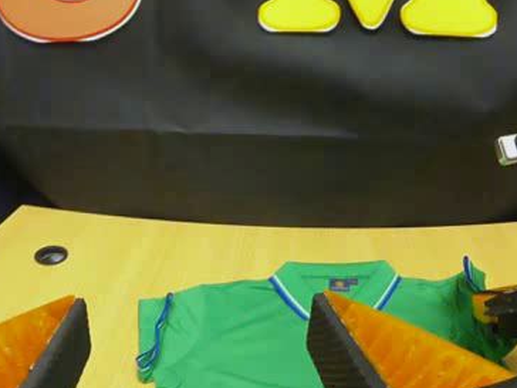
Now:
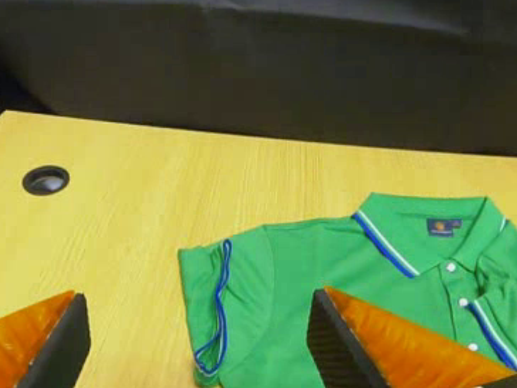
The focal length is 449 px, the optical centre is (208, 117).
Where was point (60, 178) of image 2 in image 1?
[61, 254]
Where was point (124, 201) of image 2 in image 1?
[106, 269]
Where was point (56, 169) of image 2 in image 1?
[58, 248]
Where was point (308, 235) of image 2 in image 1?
[234, 291]
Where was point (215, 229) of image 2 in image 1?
[167, 287]
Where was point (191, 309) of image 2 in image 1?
[141, 334]
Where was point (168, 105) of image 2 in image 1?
[140, 200]
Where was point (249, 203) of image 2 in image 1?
[195, 270]
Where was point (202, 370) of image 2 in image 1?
[141, 368]
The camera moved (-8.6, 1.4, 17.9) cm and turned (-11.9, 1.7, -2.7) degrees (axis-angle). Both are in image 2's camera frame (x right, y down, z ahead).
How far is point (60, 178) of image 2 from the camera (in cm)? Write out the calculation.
Match in image 1: (61, 254)
Lens distortion: too large to triangulate
Estimated depth ≈ 45.4 cm
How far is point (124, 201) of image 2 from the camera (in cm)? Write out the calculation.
Match in image 1: (106, 269)
Lens distortion: too large to triangulate
Estimated depth ≈ 43.0 cm
